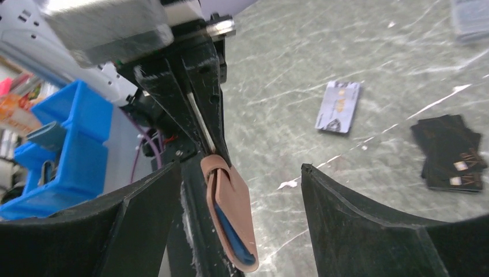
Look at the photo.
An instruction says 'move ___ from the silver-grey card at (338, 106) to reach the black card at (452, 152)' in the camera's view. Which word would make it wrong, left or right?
Left
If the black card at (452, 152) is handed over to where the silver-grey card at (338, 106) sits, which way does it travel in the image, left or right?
Left
